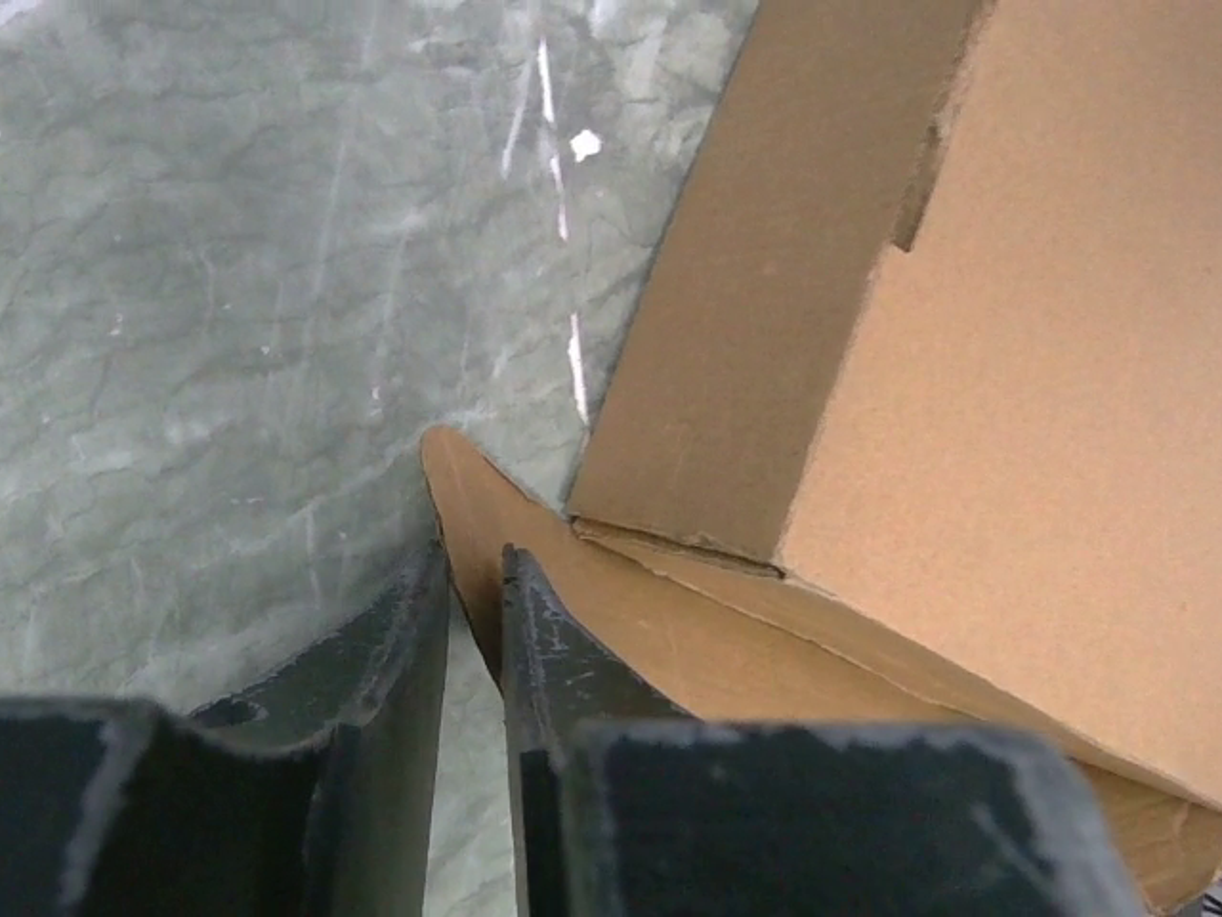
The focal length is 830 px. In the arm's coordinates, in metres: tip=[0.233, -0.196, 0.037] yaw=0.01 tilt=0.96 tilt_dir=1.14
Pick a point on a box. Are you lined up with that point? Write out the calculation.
Box: pixel (953, 449)
Spot straight below the gripper: (413, 541)
Offset right in the image ≈ 0.083 m
Offset up in the image ≈ 0.020 m
Image right, in the arm's axes = (cos(yaw), sin(yaw)) = (cos(0.01), sin(0.01)) = (1.000, 0.010)
Image up, in the arm's axes = (-sin(yaw), cos(yaw)) = (-0.010, 1.000)
Move = offset right × image right + offset up × image up = 0.083 × (1.000, 0.010) + 0.020 × (-0.010, 1.000) = (0.083, 0.021) m
Goal = tip + move = (0.233, -0.196) + (0.083, 0.021) = (0.316, -0.175) m
Length of the move = √(0.083² + 0.021²) = 0.086 m
Lined up (within 0.02 m)? 0.086 ≥ 0.02, so no
